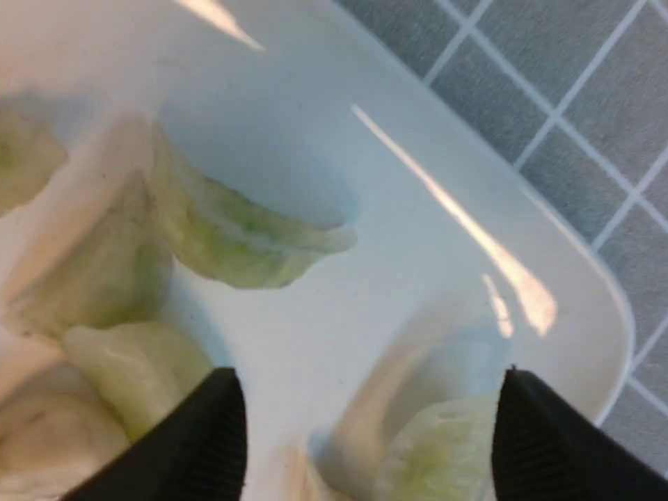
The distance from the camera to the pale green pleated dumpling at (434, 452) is 7.6 inches.
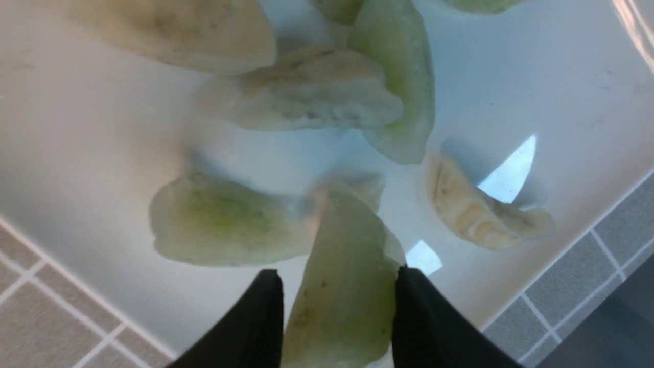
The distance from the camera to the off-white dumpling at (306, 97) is 5.9 inches.
